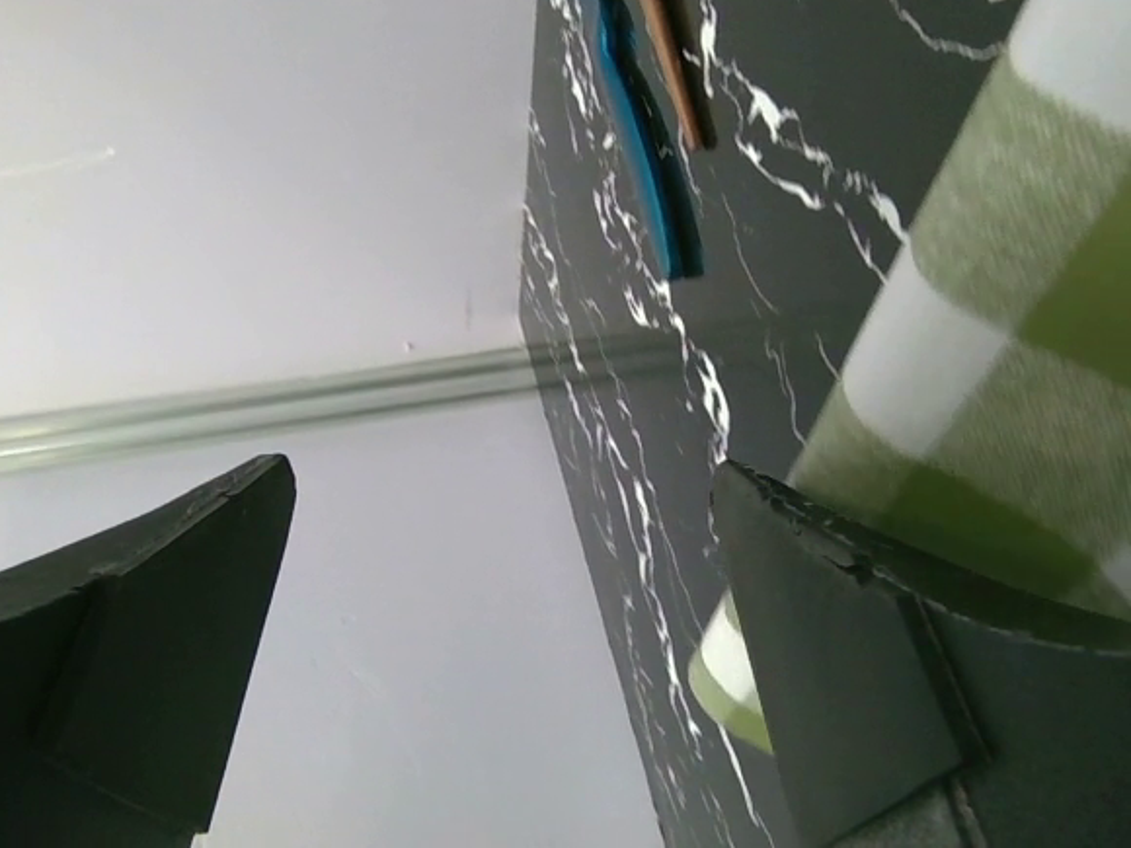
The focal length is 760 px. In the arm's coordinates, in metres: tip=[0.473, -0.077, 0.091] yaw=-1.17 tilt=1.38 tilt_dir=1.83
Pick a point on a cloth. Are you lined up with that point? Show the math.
Cloth: at (972, 433)
Going straight down, the gripper lands at: (878, 432)
Offset right in the picture ≈ 0.040 m
Offset up in the picture ≈ 0.043 m
Picture right, in the arm's axes = (cos(yaw), sin(yaw)) = (cos(-1.17), sin(-1.17)) = (0.390, -0.921)
Picture up, in the arm's axes = (-sin(yaw), cos(yaw)) = (0.921, 0.390)
Move = offset right · picture right + offset up · picture up = 0.040 · (0.390, -0.921) + 0.043 · (0.921, 0.390) = (0.055, -0.020) m
New position = tip + move = (0.473, -0.077) + (0.055, -0.020) = (0.528, -0.097) m
Distance to move = √(0.055² + (-0.020)²) = 0.059 m
Lined up (within 0.02 m)? 0.059 ≥ 0.02, so no
